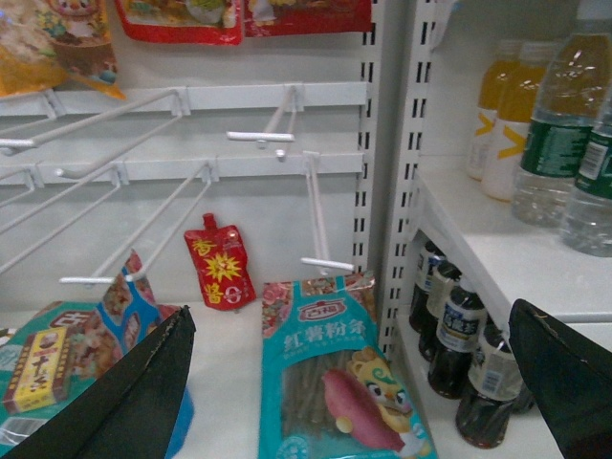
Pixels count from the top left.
Operator: To move the view from the red pouch near <215, 248> over to the green label near <556, 147>, should the frame pan left or right?
Robot: Right.
Operator: If I poke the dark cola bottle near <462, 320> on its left side, will it slide toward the centre of the photo?
Robot: No.
Operator: Is the dark cola bottle near <462, 320> closer to the image's left edge than to its right edge?
Robot: No.
Operator: Would a person facing the camera see the red pouch near <215, 248> to the left of the green label near <556, 147>?
Robot: No.
Operator: When painting this scene from back to front, would the red pouch near <215, 248> be painted after the green label near <556, 147>?
Robot: No.
